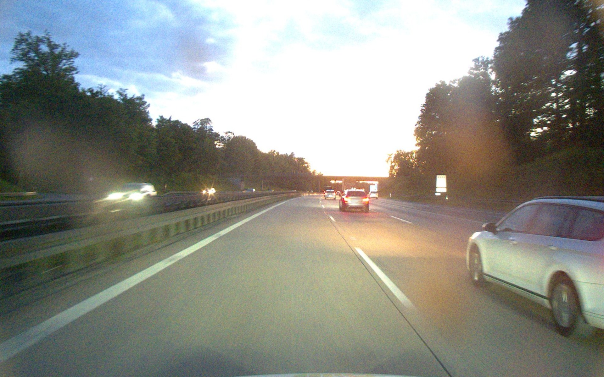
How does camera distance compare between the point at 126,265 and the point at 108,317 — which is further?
the point at 126,265

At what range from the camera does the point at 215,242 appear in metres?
13.8

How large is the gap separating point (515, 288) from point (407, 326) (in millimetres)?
2077

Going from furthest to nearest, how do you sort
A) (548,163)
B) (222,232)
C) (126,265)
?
(548,163)
(222,232)
(126,265)

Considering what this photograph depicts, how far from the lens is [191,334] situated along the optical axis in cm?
526

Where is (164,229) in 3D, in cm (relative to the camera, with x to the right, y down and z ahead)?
(-418, 123, 1488)

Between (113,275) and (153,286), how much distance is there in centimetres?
136

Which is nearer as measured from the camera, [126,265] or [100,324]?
[100,324]

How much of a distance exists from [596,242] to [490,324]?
146 cm

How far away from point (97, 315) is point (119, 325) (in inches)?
24.3

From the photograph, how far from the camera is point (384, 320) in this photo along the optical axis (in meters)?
5.79

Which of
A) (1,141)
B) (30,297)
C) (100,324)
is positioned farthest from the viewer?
(1,141)

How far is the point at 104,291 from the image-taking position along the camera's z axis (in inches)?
284

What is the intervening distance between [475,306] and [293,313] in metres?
2.42

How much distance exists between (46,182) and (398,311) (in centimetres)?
8021

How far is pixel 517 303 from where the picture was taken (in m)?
6.71

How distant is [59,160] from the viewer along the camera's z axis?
77155 mm

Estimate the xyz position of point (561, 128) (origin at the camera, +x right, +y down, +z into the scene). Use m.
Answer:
(27.69, -5.91, 55.21)

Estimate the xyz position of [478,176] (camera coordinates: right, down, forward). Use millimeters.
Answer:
(21635, -1116, 64172)

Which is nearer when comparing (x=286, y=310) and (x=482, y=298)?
(x=286, y=310)

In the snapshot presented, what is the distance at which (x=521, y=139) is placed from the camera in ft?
215

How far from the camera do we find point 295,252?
12073 mm

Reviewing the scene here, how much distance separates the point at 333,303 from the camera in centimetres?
668
